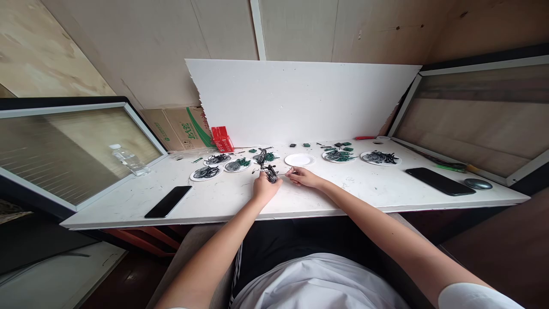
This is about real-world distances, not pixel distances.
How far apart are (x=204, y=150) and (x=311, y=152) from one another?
25.44 inches

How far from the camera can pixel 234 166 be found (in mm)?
677

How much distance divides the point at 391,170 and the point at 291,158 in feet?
1.378

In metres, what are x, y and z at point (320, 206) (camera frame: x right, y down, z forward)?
(0.144, 0.206, 0.411)

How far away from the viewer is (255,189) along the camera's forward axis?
436 mm

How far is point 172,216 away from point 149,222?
3.61 inches

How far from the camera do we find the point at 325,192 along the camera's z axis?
0.412 metres

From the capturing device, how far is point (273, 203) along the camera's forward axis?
430mm

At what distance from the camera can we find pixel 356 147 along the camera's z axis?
763 millimetres

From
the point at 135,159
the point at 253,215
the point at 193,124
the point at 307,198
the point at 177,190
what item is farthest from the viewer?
the point at 193,124

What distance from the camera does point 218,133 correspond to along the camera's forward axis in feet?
2.636

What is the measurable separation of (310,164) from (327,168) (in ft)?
0.261

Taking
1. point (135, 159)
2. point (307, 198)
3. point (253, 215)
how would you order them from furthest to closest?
1. point (135, 159)
2. point (307, 198)
3. point (253, 215)

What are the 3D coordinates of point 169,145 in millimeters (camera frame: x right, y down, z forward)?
(-722, -88, 935)

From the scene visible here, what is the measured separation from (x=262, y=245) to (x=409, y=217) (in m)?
0.825

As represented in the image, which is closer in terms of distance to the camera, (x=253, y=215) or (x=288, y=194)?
(x=253, y=215)

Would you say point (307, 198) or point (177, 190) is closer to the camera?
point (307, 198)

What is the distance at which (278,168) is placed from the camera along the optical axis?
1.994ft

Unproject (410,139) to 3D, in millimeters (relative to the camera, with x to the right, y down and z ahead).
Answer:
(788, -120, 774)

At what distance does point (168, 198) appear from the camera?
1.675 feet

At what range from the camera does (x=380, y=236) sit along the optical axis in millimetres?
298

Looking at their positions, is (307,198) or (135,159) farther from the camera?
(135,159)

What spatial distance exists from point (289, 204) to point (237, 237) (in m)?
0.179
